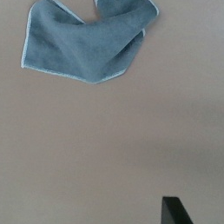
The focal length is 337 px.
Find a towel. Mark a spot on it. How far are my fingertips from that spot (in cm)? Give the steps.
Where the fingertips would meet: at (65, 203), depth ≈ 16.4 cm
Towel: at (86, 41), depth ≈ 52.7 cm
Forward = object depth − fingertip depth = 52.7 − 16.4 = 36.3 cm
Right of the fingertips ≈ 0.8 cm
Down from the fingertips ≈ -12.2 cm
Distance = √(forward² + right² + down²) = √(36.3² + 0.8² + (-12.2)²) = 38.3 cm
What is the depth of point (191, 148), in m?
0.61
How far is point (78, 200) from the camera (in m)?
0.63
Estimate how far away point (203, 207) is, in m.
0.63
